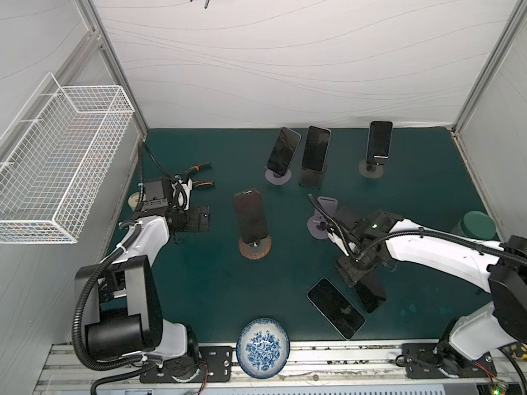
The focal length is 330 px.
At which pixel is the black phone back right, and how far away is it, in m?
(378, 128), 1.034 m
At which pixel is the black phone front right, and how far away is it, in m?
(322, 293), 0.849 m
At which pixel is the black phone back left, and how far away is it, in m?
(287, 144), 1.011 m
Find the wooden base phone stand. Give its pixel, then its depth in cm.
(258, 250), 93.0 cm
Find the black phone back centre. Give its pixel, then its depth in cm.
(316, 151), 103.3 cm
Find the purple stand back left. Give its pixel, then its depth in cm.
(274, 178), 110.6 cm
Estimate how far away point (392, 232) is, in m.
0.605
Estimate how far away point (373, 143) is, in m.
1.043
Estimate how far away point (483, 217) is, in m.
0.882
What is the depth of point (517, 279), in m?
0.444
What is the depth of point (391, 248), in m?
0.588
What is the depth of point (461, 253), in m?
0.506
